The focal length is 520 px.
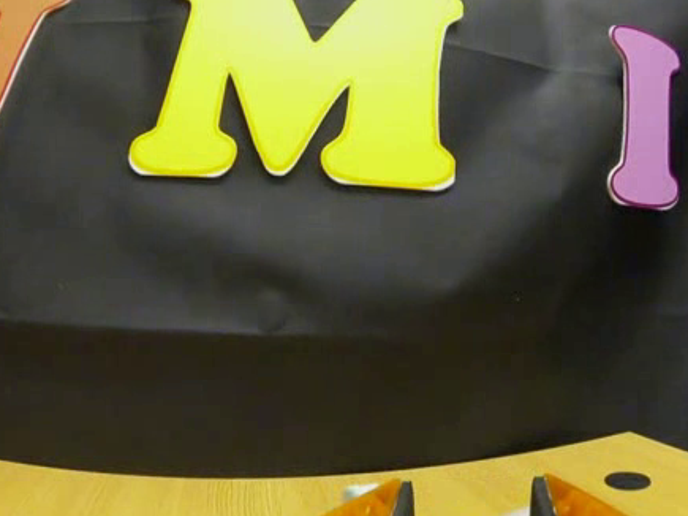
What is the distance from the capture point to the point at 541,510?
0.351ft

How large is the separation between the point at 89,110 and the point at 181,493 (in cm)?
42.9

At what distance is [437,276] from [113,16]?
1.638 feet

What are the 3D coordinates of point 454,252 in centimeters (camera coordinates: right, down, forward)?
(12.1, -0.7, 54.4)

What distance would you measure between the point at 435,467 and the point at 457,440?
0.05 meters

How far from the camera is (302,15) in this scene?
20.24 inches

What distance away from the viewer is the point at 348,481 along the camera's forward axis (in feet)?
1.58

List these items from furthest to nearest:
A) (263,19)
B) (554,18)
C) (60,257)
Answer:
(554,18)
(263,19)
(60,257)

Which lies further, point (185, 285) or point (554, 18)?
point (554, 18)

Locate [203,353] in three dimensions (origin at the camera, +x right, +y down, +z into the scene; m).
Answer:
(-0.140, 0.101, 0.473)

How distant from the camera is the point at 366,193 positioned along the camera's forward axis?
523 millimetres

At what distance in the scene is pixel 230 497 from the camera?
0.43 metres

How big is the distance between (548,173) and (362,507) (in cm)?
54.4

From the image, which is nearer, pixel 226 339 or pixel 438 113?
pixel 226 339

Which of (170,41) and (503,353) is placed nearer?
(170,41)

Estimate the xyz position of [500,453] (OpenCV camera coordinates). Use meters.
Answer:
(0.179, 0.270, 0.548)

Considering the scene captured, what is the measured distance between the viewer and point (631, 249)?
58.0 cm

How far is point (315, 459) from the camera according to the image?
49.6 centimetres

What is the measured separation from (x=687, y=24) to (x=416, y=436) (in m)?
0.83

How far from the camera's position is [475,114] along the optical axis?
0.56 m

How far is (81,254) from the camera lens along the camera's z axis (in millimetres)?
447

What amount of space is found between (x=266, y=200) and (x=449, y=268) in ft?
0.70

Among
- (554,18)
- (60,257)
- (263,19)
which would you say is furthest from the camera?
(554,18)
